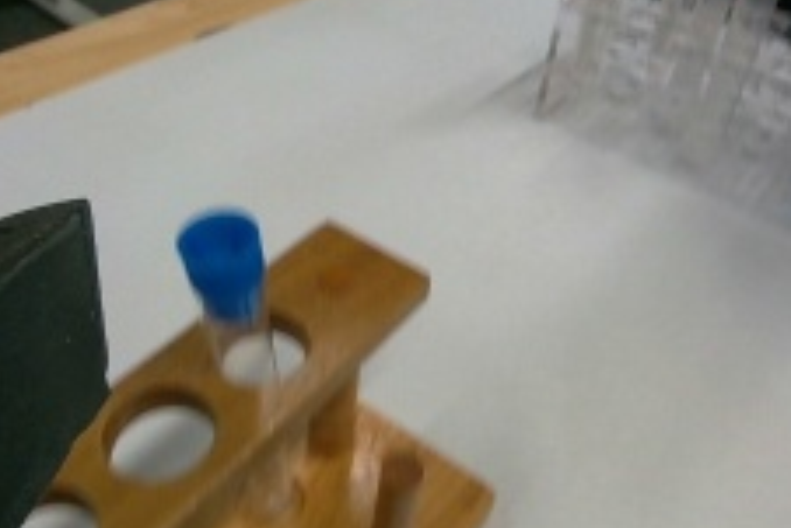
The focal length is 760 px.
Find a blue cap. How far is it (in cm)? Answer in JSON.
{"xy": [218, 239], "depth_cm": 14.8}
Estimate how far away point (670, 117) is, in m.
0.391
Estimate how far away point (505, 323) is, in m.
0.303
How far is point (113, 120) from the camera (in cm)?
38.9
